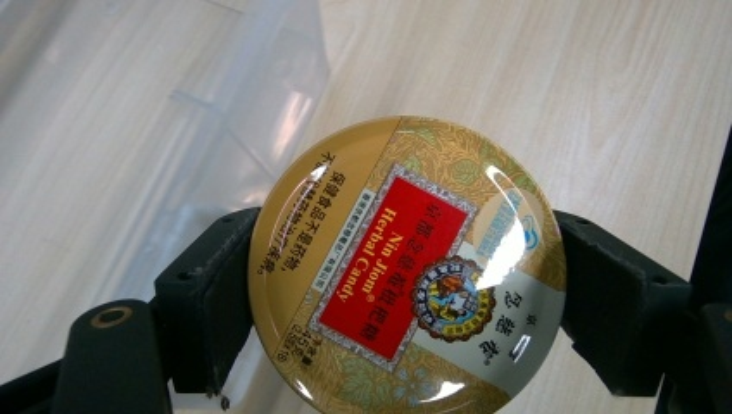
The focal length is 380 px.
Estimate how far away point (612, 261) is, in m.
0.072
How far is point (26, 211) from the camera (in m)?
0.210
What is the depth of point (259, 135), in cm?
21.9
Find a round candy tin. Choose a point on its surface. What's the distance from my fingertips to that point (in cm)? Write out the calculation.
Where the fingertips would meet: at (400, 228), depth ~ 11.2 cm
Round candy tin: at (408, 254), depth ~ 7.7 cm
Forward = object depth - fingertip depth = 7.7 - 11.2 = -3.5 cm
Right of the fingertips ~ -0.2 cm
Down from the fingertips ~ 0.3 cm
Straight-line distance = sqrt(forward**2 + right**2 + down**2) = sqrt((-3.5)**2 + (-0.2)**2 + 0.3**2) = 3.5 cm
